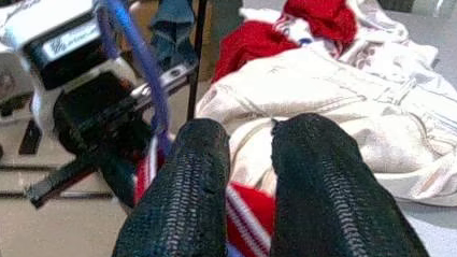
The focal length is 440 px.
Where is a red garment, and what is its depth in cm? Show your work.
Pixel: (325, 11)
Endpoints: (288, 1), (355, 22)
Size in pixels = sqrt((355 - 288)^2 + (22 - 1)^2) = 70 px
Physical size: about 13.7 cm
Distance = focal length * physical size / size in pixels = 440 * 13.7 / 70 = 86.1 cm
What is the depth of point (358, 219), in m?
0.06
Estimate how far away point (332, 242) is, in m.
0.06
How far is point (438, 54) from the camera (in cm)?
89.6
